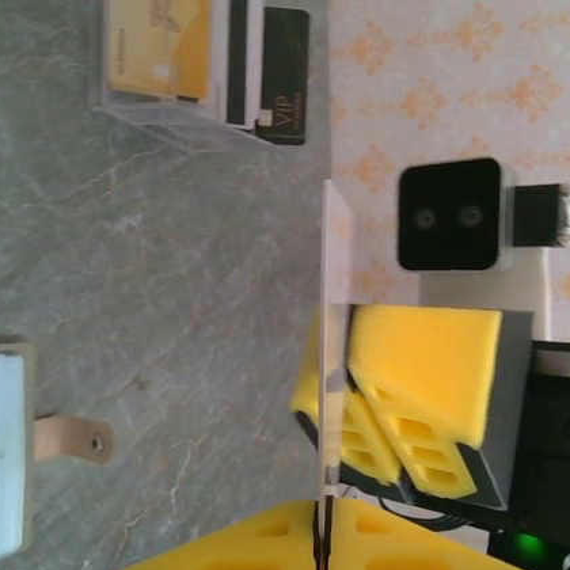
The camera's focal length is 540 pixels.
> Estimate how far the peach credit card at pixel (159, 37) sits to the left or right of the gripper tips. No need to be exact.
9 centimetres to the left.
